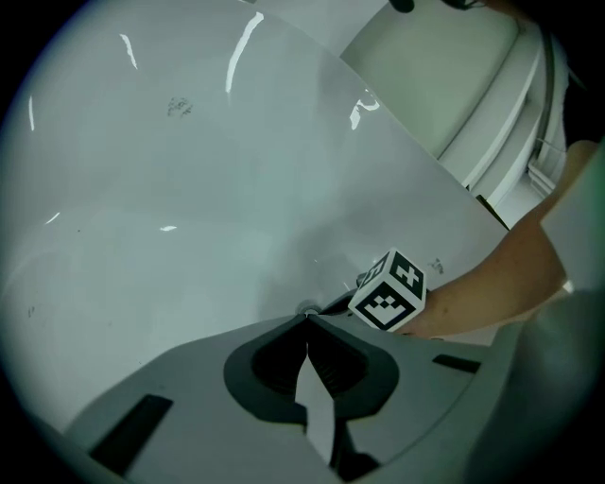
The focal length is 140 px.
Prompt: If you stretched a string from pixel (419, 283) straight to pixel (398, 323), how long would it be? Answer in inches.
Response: 2.2

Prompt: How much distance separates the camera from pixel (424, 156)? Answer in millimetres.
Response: 336

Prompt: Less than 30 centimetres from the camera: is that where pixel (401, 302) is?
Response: Yes.

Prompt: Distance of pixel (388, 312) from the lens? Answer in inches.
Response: 5.6

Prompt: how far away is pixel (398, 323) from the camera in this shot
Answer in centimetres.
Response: 13.5

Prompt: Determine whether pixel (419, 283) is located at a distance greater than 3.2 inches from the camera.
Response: Yes.

